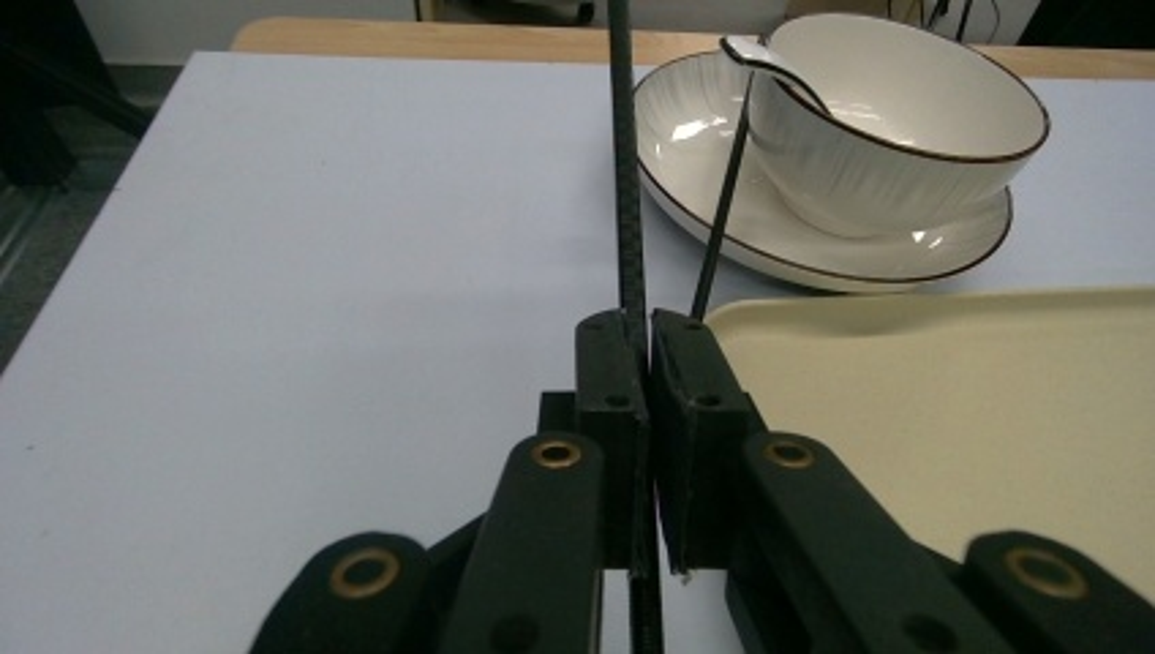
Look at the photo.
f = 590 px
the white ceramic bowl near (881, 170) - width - 100 mm
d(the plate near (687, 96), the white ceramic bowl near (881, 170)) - 136 mm
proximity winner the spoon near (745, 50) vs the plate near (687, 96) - the spoon
